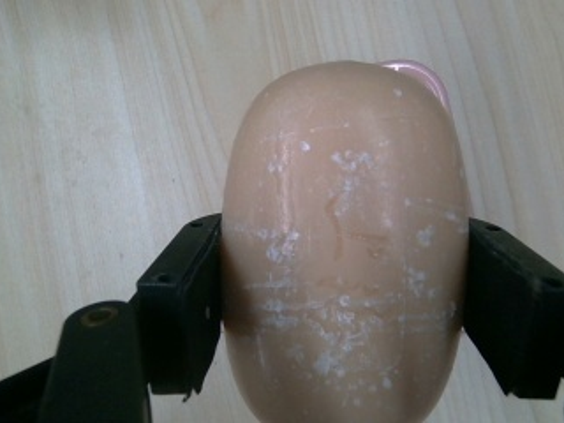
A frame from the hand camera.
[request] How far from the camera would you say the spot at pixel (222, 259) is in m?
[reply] 0.083
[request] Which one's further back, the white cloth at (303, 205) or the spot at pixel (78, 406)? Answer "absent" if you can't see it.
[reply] absent
